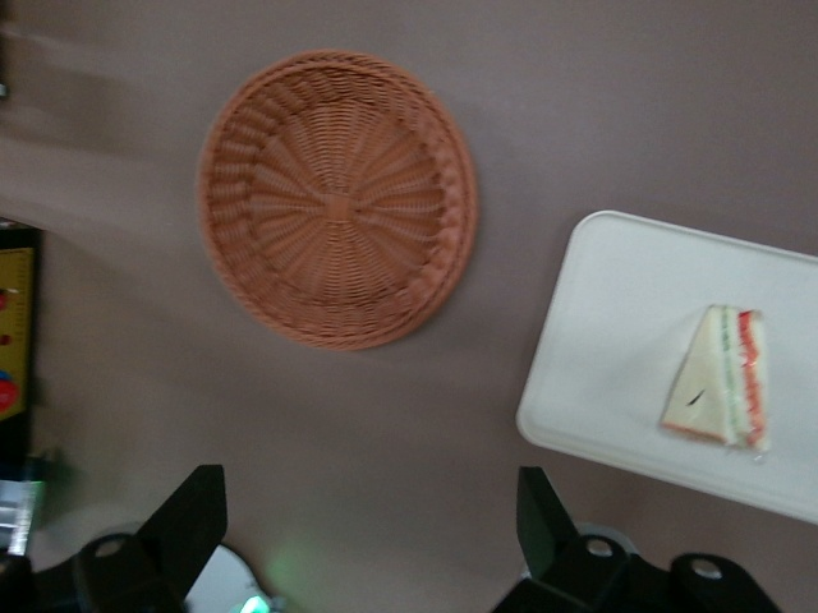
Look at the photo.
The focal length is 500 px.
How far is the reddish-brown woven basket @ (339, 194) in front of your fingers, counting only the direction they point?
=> About 39.3cm.
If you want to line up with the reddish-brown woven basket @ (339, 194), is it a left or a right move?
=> It's left for the reddish-brown woven basket @ (339, 194).
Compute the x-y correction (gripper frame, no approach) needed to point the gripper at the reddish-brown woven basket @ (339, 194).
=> The gripper should go 6.4cm to the left and 11.6cm up.
